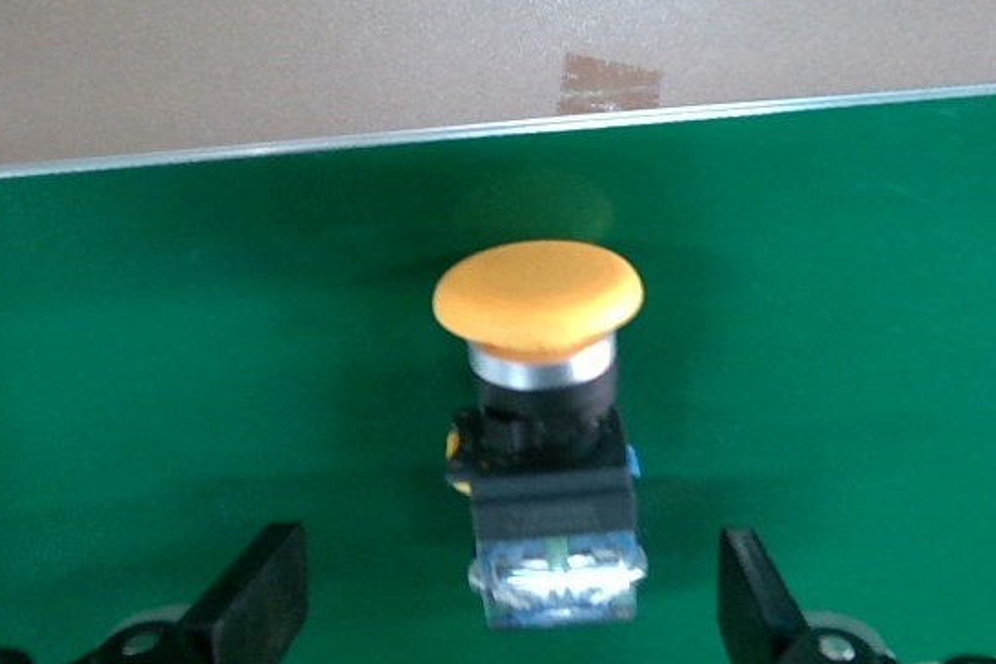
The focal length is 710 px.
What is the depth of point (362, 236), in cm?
14.7
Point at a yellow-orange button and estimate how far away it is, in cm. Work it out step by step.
Location: (529, 300)
Endpoints: (433, 301), (641, 301)
Size in the image = 641 - 433 = 208 px
True size ≈ 4.0 cm
Distance from the camera = focal length × true size / size in the image = 710 × 4.0 / 208 = 13.7 cm
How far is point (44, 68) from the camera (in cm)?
19.8
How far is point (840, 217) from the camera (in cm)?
15.3
